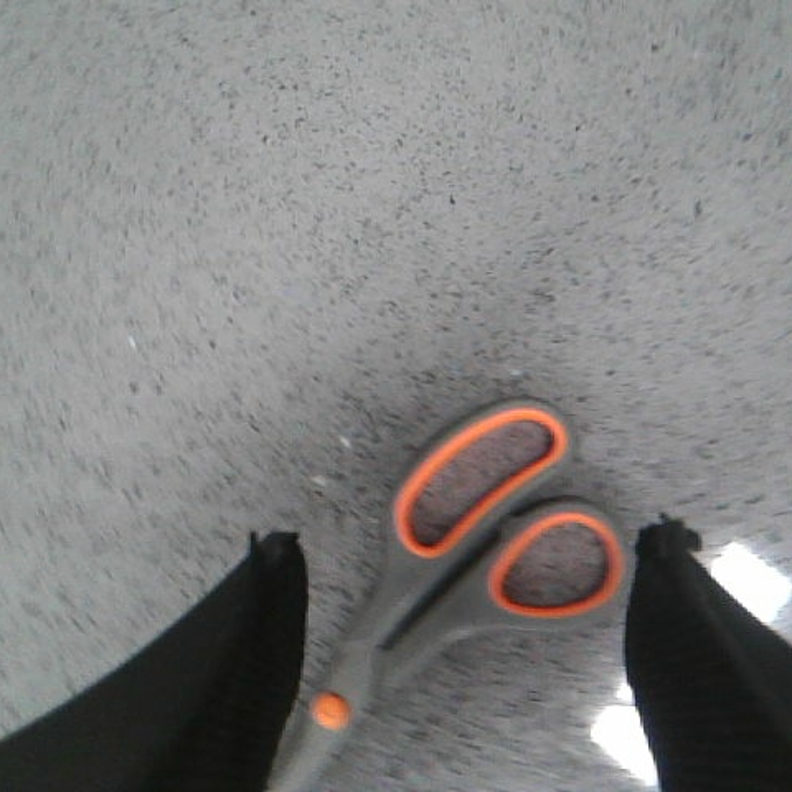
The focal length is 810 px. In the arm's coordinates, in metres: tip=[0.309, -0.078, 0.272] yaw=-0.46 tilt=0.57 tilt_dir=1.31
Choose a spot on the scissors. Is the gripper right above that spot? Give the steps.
Scissors: at (480, 538)
Spot straight below the gripper: (513, 559)
Gap right in the image ≈ -0.011 m
Gap up in the image ≈ 0.007 m
Image right, in the arm's axes = (cos(yaw), sin(yaw)) = (cos(-0.46), sin(-0.46)) = (0.896, -0.444)
Image up, in the arm's axes = (-sin(yaw), cos(yaw)) = (0.444, 0.896)
Move = gap right × image right + gap up × image up = -0.011 × (0.896, -0.444) + 0.007 × (0.444, 0.896) = (-0.007, 0.011) m
New position = tip + move = (0.309, -0.078) + (-0.007, 0.011) = (0.302, -0.067) m
Length of the move = √((-0.007)² + 0.011²) = 0.013 m
Lined up (within 0.02 m)? 0.013 < 0.02, so yes
